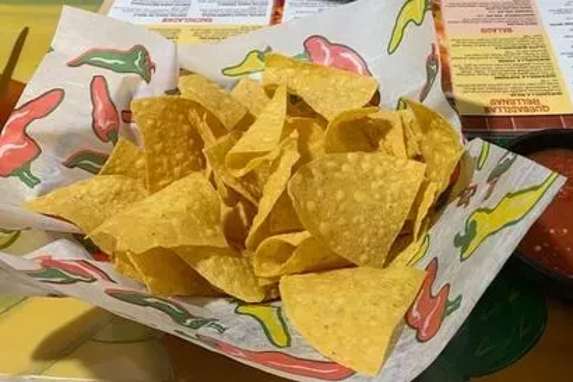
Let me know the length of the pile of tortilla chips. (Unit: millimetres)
210 millimeters
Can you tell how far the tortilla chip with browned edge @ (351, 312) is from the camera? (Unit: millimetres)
585 millimeters
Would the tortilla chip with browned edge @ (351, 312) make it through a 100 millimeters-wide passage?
yes
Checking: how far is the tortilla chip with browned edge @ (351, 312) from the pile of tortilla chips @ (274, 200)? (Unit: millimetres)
79 millimeters
